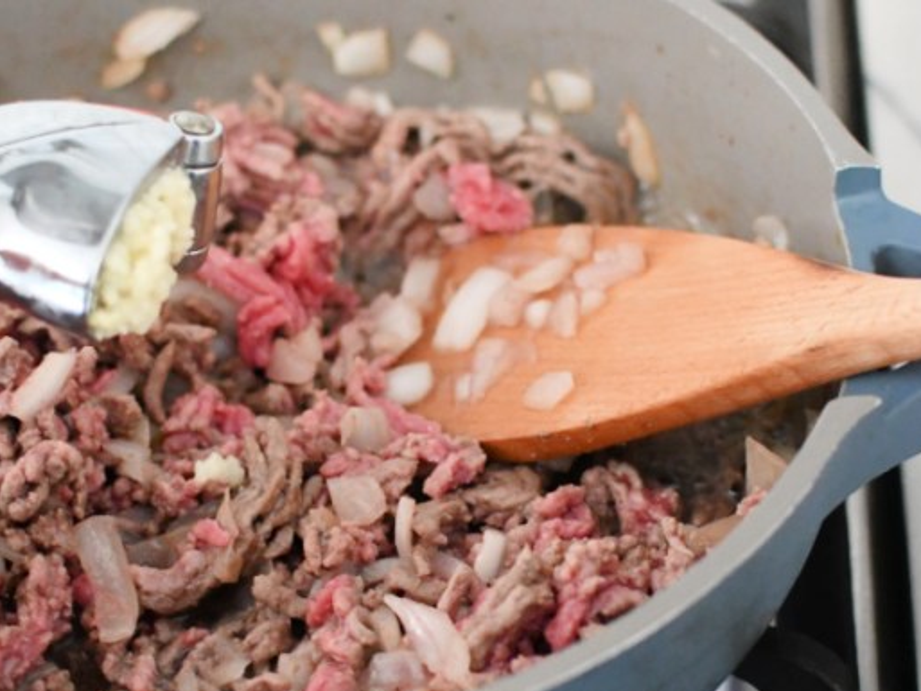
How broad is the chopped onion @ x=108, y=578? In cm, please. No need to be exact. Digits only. 1
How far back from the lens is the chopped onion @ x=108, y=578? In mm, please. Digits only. 547
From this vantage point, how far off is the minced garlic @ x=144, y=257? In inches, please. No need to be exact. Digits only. 19
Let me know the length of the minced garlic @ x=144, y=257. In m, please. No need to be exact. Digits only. 0.03
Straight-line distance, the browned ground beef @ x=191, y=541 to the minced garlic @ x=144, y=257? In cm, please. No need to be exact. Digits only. 10
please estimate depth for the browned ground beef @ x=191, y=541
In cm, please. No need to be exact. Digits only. 55
